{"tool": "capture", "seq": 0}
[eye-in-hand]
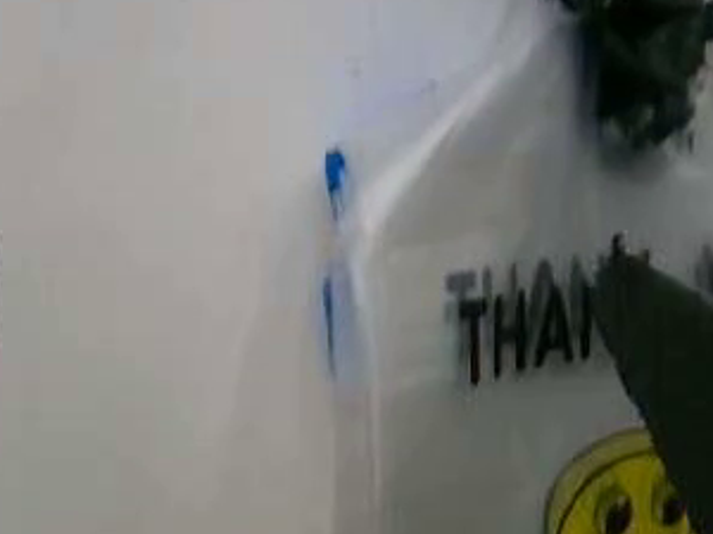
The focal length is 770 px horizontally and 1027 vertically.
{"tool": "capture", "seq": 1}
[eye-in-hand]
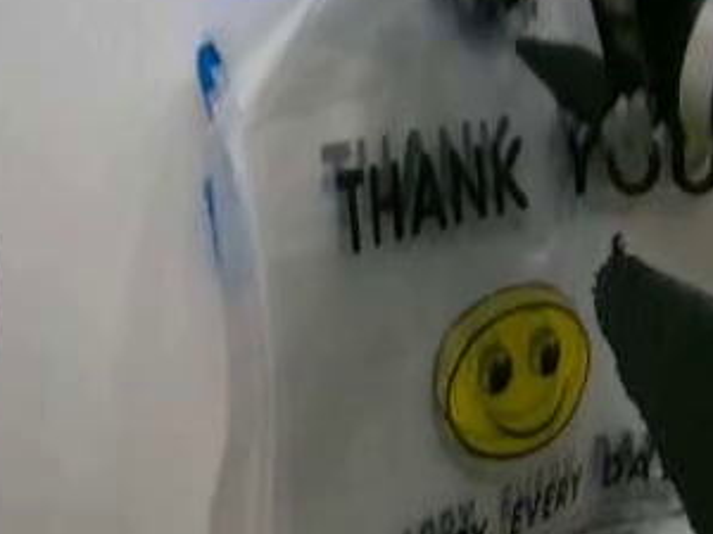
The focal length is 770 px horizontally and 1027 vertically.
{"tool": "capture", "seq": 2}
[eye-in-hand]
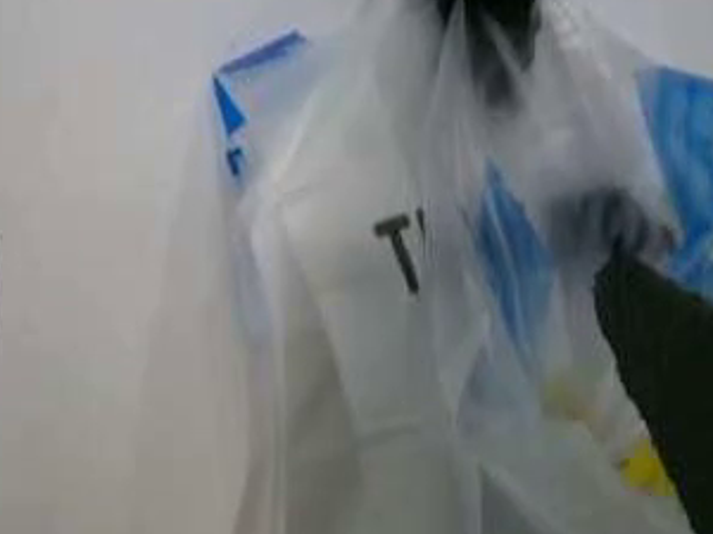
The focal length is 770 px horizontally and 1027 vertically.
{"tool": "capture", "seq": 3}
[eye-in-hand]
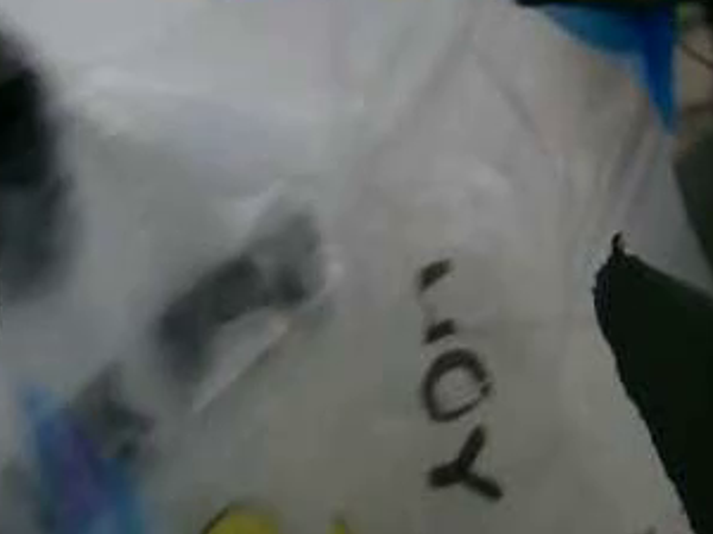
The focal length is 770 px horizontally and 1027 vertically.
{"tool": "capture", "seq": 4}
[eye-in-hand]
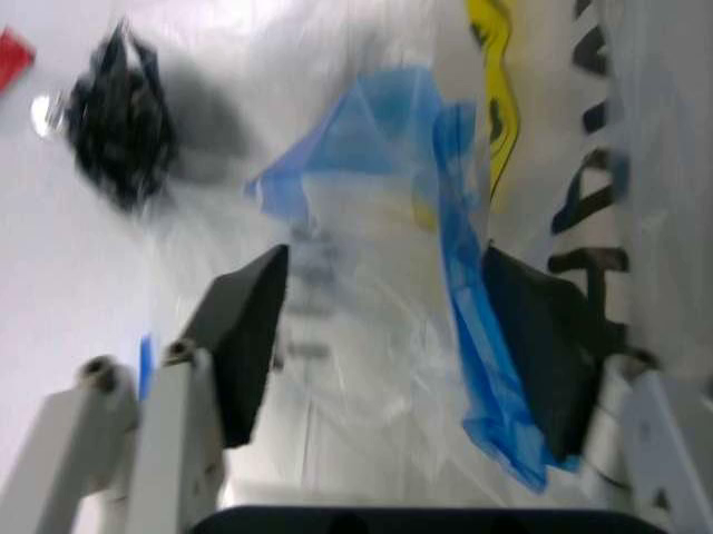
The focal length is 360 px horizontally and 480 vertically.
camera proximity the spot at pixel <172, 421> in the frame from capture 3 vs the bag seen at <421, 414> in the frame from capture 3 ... The spot at pixel <172, 421> in the frame from capture 3
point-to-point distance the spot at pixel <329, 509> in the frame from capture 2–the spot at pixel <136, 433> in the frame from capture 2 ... 0.115 metres
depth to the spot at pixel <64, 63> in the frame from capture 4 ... 0.244 metres
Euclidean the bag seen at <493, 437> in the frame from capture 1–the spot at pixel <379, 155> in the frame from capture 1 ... 0.130 metres
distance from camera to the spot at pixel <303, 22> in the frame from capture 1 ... 0.345 metres
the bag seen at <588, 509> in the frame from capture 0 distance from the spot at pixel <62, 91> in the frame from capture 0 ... 0.301 metres
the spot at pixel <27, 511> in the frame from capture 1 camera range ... 0.370 metres
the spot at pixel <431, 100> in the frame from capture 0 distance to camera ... 0.411 metres
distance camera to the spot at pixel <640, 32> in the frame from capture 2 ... 0.525 metres
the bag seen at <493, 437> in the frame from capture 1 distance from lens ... 0.419 metres
